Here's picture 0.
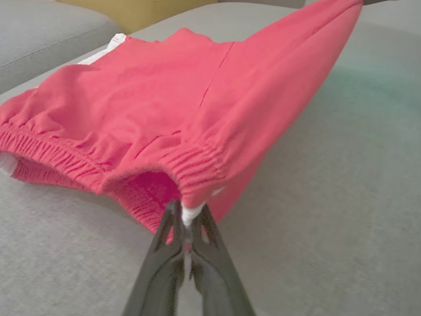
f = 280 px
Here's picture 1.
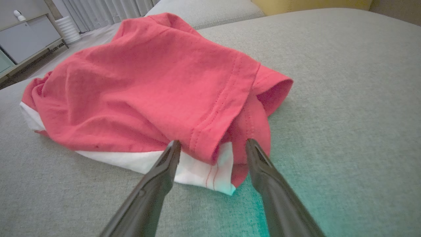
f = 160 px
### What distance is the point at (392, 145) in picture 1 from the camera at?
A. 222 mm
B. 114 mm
B.

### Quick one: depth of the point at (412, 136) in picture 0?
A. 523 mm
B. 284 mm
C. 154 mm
B.

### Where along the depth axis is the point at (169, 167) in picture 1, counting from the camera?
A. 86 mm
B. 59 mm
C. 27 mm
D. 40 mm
A.

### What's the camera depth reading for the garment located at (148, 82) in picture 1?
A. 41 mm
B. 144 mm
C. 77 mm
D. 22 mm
B.

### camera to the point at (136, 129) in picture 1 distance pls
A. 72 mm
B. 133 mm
B.

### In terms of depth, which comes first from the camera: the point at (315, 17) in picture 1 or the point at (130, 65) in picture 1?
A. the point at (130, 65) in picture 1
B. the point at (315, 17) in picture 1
A.

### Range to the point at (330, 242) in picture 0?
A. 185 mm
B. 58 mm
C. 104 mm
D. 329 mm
A.

